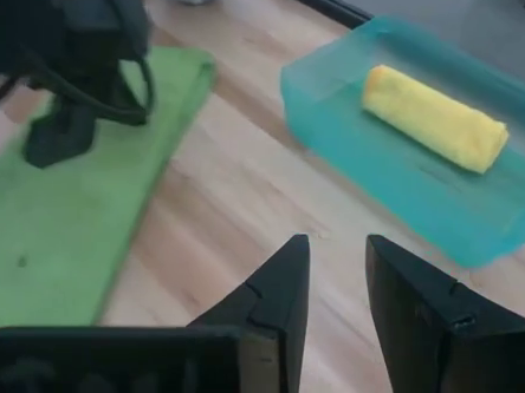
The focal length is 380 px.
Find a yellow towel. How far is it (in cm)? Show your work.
Location: (439, 122)
Edges: (365, 86), (498, 152)
Span in the image = sqrt((498 - 365)**2 + (152 - 86)**2) = 148 px
Actual span ~ 15.1 cm
Depth = focal length * actual span / span in the image = 380 * 15.1 / 148 = 38.8 cm
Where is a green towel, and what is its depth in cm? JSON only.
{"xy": [24, 249], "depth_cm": 30.5}
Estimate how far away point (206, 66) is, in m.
0.464
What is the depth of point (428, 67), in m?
0.449
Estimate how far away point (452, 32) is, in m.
2.298
